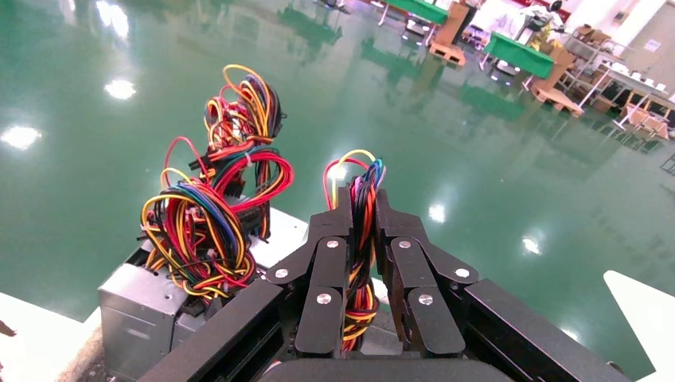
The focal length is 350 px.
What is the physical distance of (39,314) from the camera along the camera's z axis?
52.8cm

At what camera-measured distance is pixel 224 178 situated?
0.332 m

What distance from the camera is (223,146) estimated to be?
14.01 inches

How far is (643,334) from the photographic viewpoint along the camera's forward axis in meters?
0.902

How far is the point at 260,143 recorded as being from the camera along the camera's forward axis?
0.355 meters
